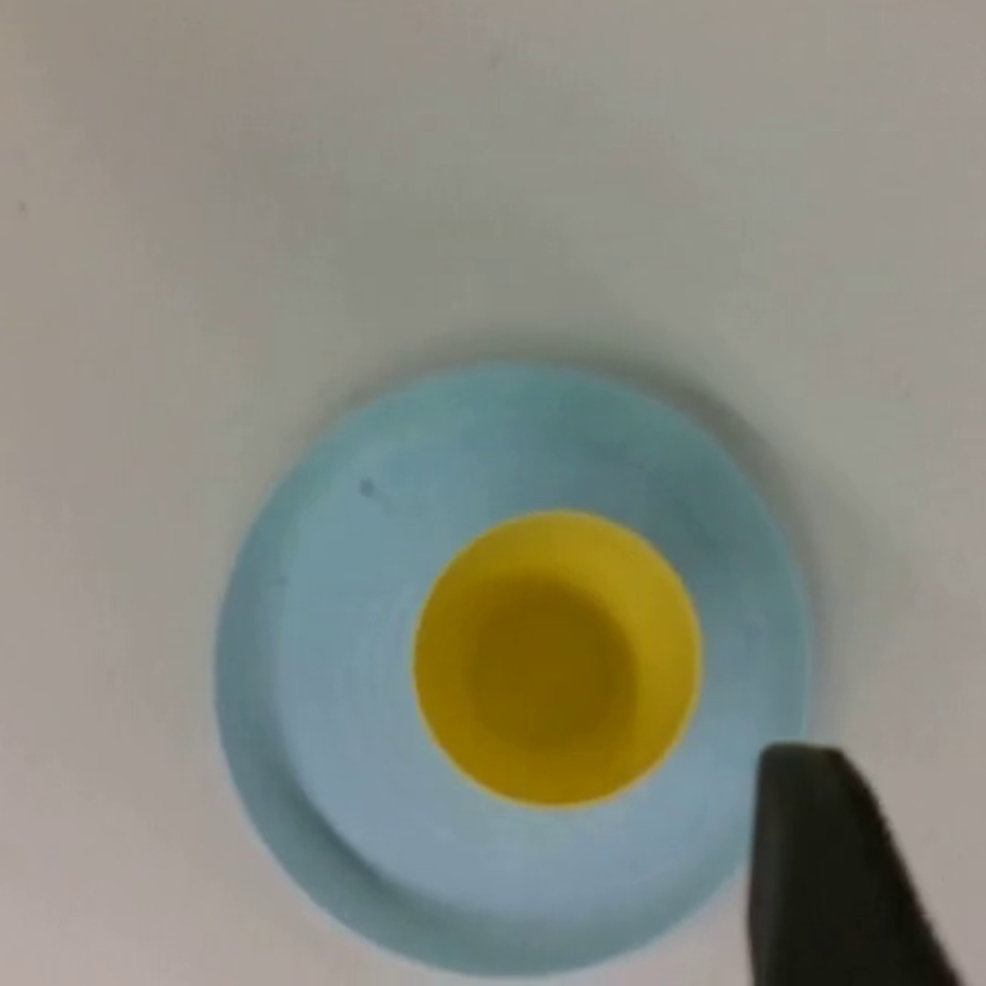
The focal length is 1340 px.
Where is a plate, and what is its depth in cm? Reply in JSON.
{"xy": [312, 677], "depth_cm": 43.0}
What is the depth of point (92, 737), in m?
0.43
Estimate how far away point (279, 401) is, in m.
0.44
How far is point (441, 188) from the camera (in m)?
0.45
